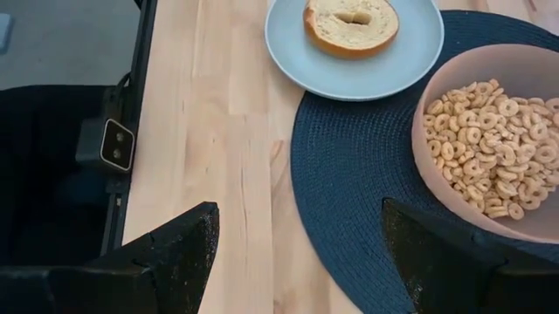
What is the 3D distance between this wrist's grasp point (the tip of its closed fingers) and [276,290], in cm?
17.1

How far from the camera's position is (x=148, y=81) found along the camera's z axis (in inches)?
13.17

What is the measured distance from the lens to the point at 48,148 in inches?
13.30

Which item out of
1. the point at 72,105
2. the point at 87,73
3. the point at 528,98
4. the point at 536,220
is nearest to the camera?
the point at 536,220

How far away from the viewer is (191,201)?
0.281 m

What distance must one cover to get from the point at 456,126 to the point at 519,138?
51mm

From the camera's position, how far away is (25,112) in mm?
367

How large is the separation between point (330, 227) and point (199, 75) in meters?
0.226

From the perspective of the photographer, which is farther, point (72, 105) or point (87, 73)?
point (87, 73)

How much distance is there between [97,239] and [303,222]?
0.680ft

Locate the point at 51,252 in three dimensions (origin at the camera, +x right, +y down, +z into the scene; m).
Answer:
(-0.231, 0.096, 0.287)

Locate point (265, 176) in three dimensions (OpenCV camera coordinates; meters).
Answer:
(-0.011, 0.018, 0.286)

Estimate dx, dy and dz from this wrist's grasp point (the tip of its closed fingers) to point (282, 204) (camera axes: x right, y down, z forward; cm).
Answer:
(-0.5, 2.6, 16.6)

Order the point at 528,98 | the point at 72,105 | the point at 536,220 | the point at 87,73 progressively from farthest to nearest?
the point at 87,73 → the point at 72,105 → the point at 528,98 → the point at 536,220

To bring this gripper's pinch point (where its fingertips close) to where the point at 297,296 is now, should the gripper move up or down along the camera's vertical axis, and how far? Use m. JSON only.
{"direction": "down", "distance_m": 0.102}

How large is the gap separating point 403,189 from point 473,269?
0.224 metres

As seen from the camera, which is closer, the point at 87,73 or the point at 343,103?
the point at 343,103

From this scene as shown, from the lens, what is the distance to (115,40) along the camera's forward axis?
137.3cm

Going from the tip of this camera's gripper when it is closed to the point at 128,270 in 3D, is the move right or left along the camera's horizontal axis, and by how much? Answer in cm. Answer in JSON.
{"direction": "left", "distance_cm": 3.9}

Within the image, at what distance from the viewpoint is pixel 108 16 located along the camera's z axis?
1434 millimetres

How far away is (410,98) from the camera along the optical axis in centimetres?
30.6

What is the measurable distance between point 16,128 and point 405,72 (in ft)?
1.559

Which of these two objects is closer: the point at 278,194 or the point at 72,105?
the point at 278,194

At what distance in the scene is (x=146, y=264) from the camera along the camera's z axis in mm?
58

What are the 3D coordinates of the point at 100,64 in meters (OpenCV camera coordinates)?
(-0.833, -0.446, 1.329)

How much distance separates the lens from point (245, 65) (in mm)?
334

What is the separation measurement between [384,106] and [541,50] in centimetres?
13.5
